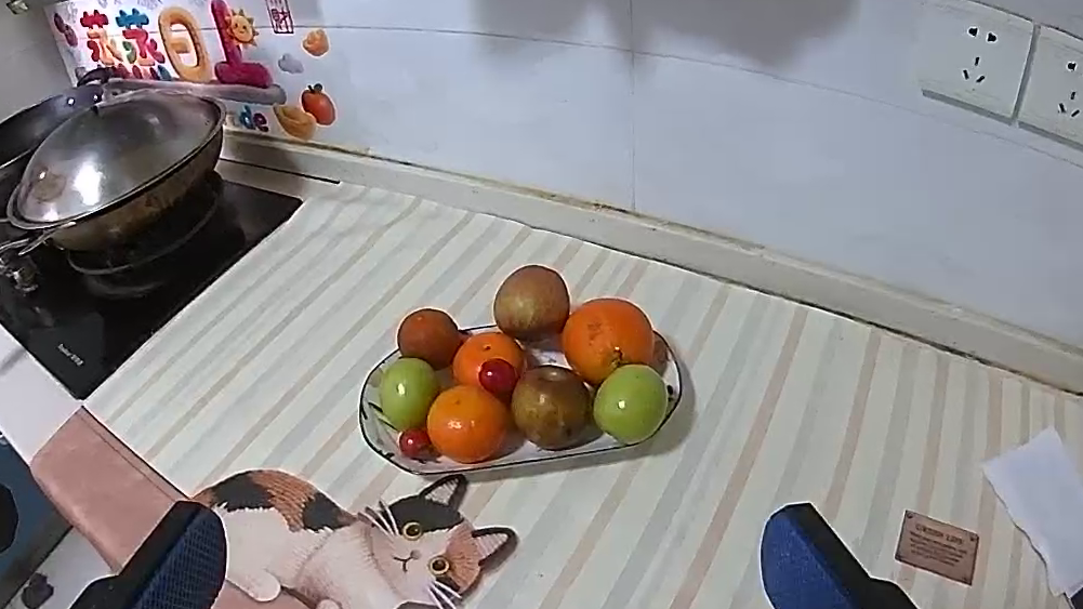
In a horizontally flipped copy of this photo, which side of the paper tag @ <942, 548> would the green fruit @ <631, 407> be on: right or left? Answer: Right.
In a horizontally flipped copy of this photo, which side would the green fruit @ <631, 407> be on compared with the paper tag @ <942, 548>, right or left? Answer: Right.
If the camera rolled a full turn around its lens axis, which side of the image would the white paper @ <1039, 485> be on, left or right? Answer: Right.
